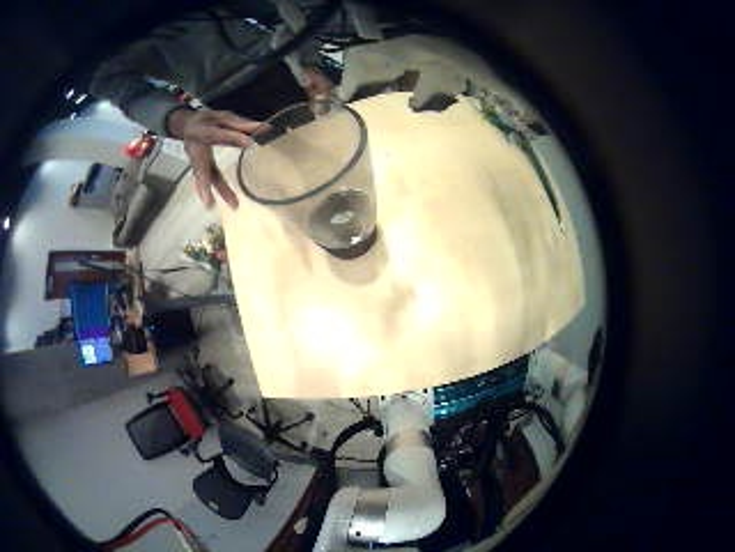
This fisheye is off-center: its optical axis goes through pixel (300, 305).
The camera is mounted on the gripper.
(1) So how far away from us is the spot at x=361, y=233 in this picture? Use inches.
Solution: 8.2 in
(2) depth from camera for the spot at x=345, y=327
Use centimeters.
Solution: 35.4 cm
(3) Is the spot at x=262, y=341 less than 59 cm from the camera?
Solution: yes
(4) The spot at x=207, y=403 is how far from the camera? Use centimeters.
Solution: 159.2 cm
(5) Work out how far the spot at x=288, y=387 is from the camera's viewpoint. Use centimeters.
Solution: 42.9 cm
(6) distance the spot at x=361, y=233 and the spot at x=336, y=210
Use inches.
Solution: 3.7 in
